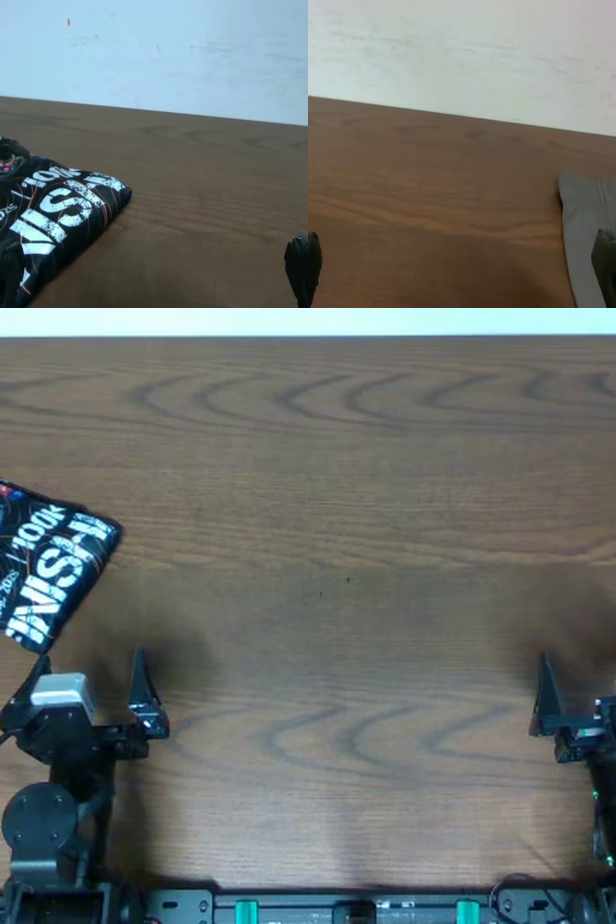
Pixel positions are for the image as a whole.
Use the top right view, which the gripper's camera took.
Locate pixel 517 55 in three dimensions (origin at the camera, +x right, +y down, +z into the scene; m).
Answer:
(0.109, -0.196, 0.550)

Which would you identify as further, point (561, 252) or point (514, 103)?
point (514, 103)

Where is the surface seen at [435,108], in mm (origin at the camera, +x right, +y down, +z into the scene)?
(-58, -100, 615)

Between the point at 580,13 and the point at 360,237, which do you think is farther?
the point at 580,13

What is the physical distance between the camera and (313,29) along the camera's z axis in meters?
0.54

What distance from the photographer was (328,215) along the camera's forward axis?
1.056ft

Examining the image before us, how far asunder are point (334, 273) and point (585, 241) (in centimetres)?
27.2

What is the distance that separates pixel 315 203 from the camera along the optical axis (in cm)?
33.5

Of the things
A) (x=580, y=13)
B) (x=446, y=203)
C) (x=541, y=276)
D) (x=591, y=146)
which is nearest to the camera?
(x=541, y=276)

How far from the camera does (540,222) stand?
0.36m

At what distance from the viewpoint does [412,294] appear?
0.839ft

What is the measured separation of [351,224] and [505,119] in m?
0.41

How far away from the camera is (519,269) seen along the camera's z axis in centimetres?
29.3

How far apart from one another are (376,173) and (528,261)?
23.6 centimetres

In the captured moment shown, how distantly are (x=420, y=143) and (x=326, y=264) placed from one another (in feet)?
0.87

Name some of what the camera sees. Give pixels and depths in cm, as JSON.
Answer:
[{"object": "white wall", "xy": [457, 51], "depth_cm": 55.2}]

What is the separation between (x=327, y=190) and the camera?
359mm

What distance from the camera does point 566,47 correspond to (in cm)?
54.0
